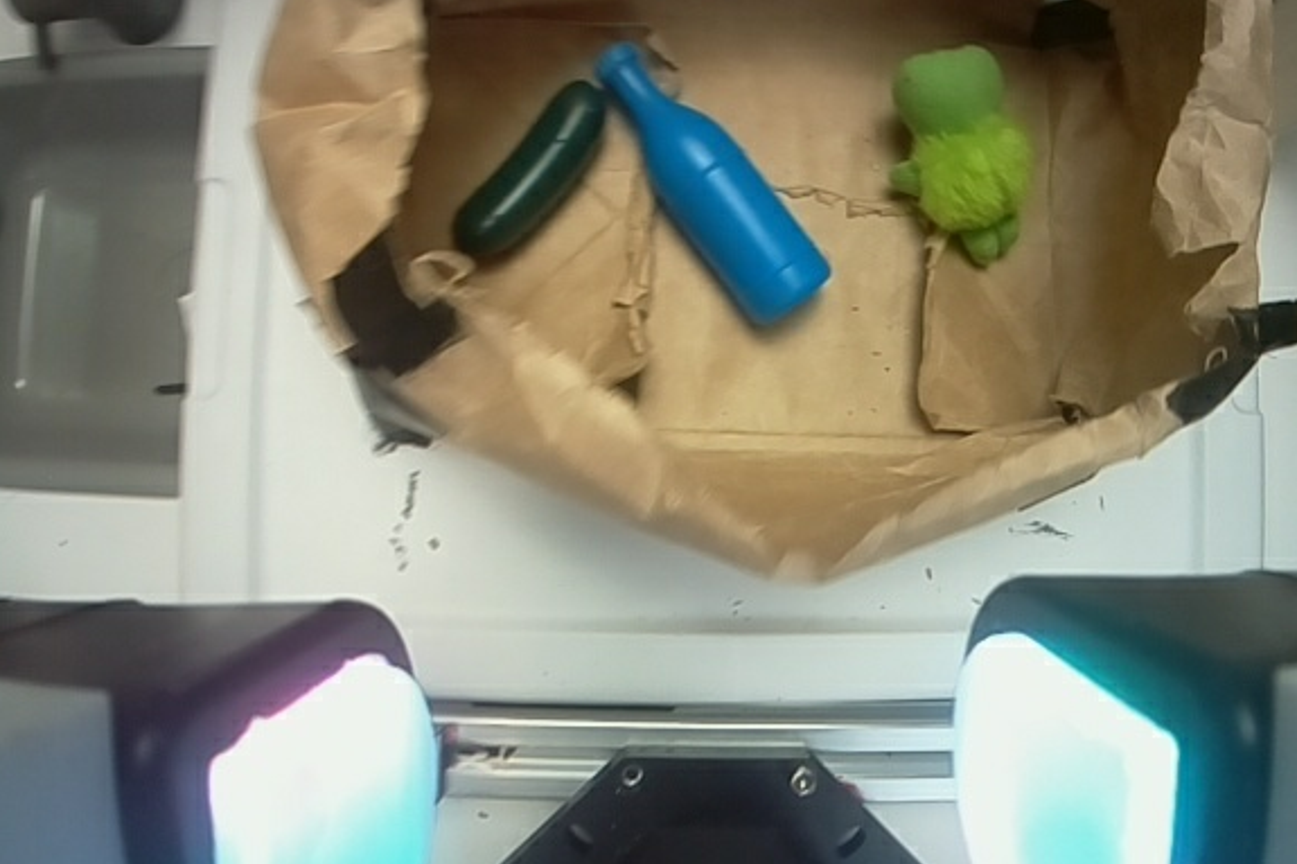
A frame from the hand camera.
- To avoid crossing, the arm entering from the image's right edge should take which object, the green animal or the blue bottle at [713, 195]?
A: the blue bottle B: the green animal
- B
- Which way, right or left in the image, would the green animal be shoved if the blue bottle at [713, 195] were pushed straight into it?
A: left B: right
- B
